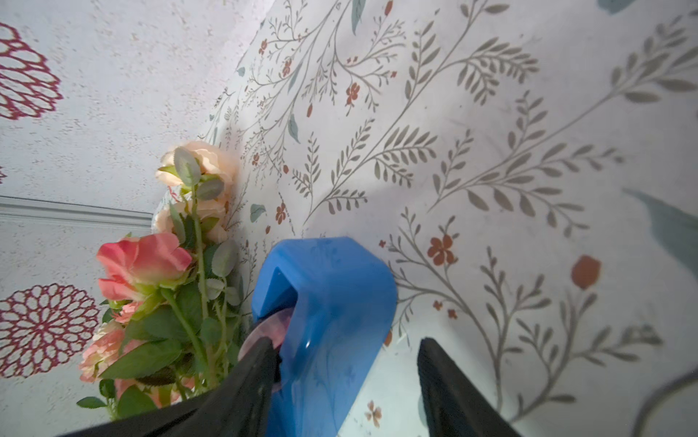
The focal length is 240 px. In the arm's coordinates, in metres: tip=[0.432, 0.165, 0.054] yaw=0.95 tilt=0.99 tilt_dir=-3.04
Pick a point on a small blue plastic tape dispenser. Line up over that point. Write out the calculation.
Small blue plastic tape dispenser: pixel (323, 276)
Spot straight below the gripper: (402, 336)
Error right in the image ≈ -0.011 m
Error up in the image ≈ 0.027 m
Image right, in the arm's axes = (cos(yaw), sin(yaw)) = (cos(0.95), sin(0.95)) = (0.582, 0.813)
Image up, in the arm's axes = (-sin(yaw), cos(yaw)) = (-0.813, 0.582)
Move = error right × image right + error up × image up = -0.011 × (0.582, 0.813) + 0.027 × (-0.813, 0.582) = (-0.028, 0.007) m
New position = tip + move = (0.432, 0.165) + (-0.028, 0.007) = (0.404, 0.172) m
Length of the move = √((-0.028)² + 0.007²) = 0.029 m
Lined up already (within 0.02 m)? 0.029 ≥ 0.02, so no
